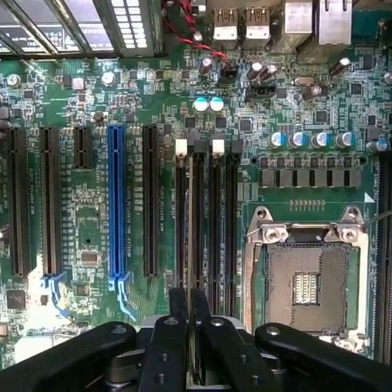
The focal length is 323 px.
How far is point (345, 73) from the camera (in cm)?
19.2
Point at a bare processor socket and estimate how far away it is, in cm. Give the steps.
Pixel: (308, 286)
Edge pixels: (245, 278), (367, 278)
Apparent span = 367 - 245 = 122 px
True span ≈ 7.6 cm
Depth = focal length × true span / apparent span = 323 × 7.6 / 122 = 20.1 cm
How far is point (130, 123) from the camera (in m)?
0.20
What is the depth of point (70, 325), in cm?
20.4
